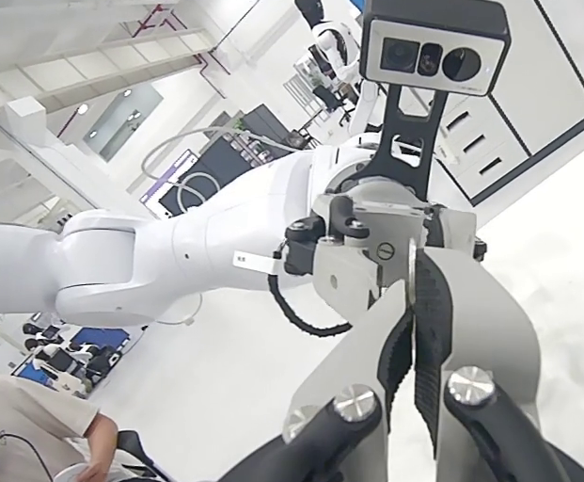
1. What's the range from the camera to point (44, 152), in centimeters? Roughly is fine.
487 cm
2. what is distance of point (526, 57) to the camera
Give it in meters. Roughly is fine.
1.73 m
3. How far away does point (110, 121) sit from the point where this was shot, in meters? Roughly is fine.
6.01 m
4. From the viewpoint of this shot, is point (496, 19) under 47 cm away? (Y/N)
Y
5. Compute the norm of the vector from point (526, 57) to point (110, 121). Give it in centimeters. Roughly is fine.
531 cm
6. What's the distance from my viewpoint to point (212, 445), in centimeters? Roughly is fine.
258 cm
